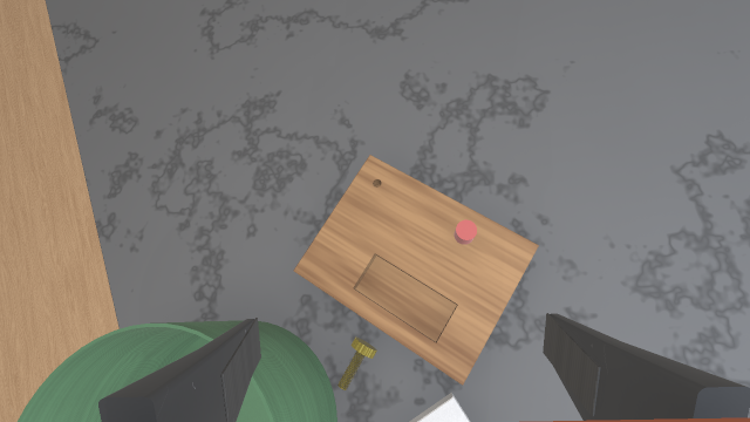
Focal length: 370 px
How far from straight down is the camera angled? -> 17°
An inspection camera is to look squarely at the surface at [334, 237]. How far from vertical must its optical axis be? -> 0°
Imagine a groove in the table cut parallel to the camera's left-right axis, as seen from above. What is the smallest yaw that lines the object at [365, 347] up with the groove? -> 60°
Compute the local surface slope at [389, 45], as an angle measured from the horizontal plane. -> 0°
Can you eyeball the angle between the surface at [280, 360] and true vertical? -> 0°
